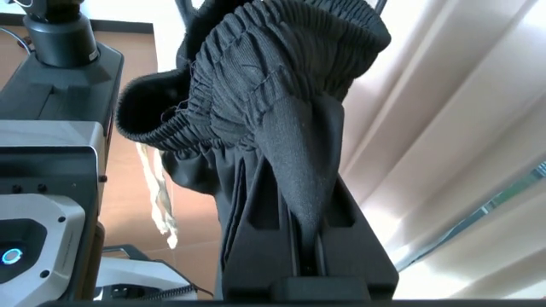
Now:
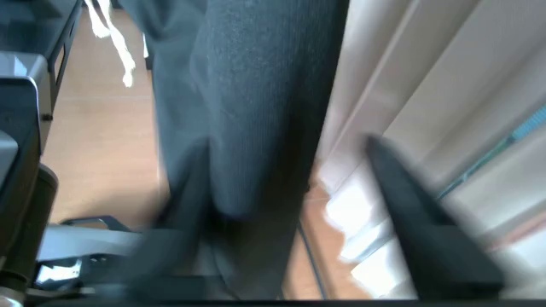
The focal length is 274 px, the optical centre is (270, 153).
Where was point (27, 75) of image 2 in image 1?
[88, 143]
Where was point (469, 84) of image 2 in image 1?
[479, 125]
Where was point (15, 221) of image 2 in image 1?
[84, 283]
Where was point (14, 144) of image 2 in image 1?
[82, 211]
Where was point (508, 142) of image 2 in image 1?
[520, 185]
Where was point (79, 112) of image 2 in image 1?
hidden
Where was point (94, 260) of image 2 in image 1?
[116, 290]
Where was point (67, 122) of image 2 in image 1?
hidden
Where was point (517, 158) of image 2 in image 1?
[529, 201]
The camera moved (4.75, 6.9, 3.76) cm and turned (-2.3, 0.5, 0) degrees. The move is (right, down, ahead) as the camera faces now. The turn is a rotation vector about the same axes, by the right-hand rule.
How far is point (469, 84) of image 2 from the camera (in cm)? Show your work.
Same point in image 1: (479, 125)
Lens distortion: small
Corrected for the turn = (479, 125) rotated by (2.3, -0.5, 0) degrees = (476, 114)
Shift in y = 114 - 84 = 30 px
Pixels from centre = 114 - 153 = -39 px
Depth = (focal length * move down - pixels from centre * move ahead) / shift = (274 * 6.9 - (-39) * 3.76) / 30 = (1890.6 - (-146.64)) / 30 = 2037.24 / 30 = 67.9 cm
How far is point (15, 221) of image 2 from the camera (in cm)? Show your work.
Same point in image 1: (84, 283)
Lens distortion: small
Corrected for the turn = (84, 283) rotated by (2.3, -0.5, 0) degrees = (84, 270)
Shift in x = 84 - 15 = 69 px
Pixels from centre = 84 - 270 = -186 px
Depth = (focal length * move right - pixels from centre * move ahead) / shift = (274 * 4.75 - (-186) * 3.76) / 69 = (1301.5 - (-699.36)) / 69 = 2000.86 / 69 = 29.0 cm
